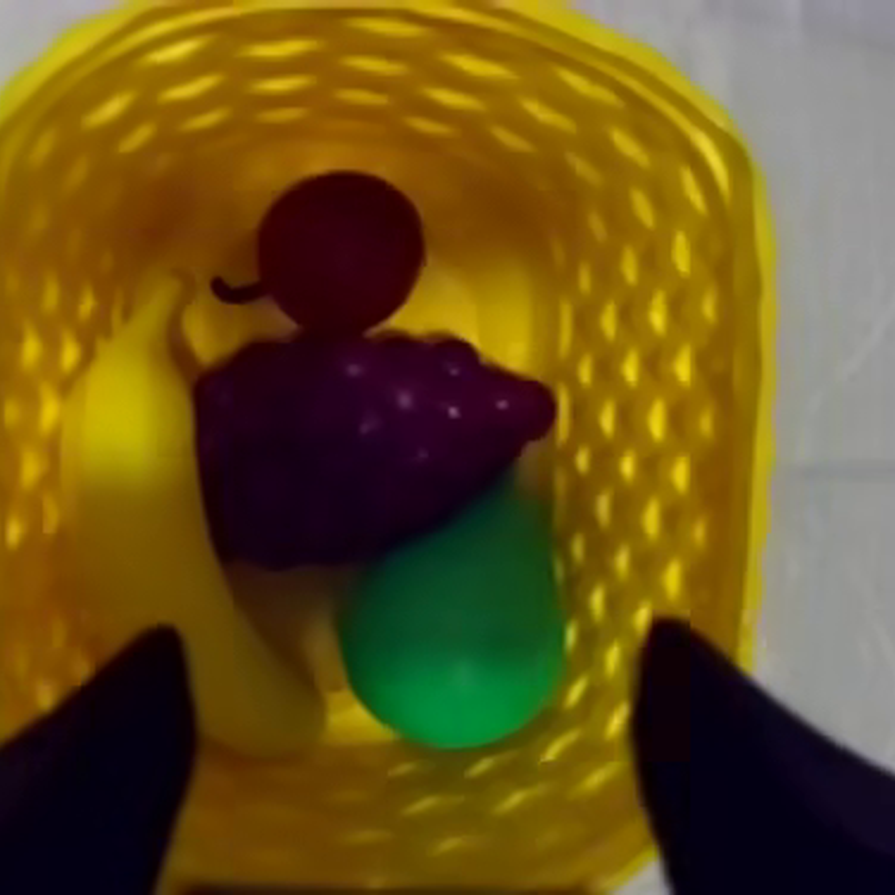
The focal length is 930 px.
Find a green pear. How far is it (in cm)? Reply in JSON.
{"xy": [458, 624], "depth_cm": 23.4}
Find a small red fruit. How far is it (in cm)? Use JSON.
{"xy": [339, 241], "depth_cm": 24.0}
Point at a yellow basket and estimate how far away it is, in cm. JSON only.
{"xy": [681, 358], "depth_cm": 23.6}
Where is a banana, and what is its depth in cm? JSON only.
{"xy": [153, 534], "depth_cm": 21.1}
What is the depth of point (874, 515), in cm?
33.0
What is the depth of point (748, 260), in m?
0.202
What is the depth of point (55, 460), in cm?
20.1
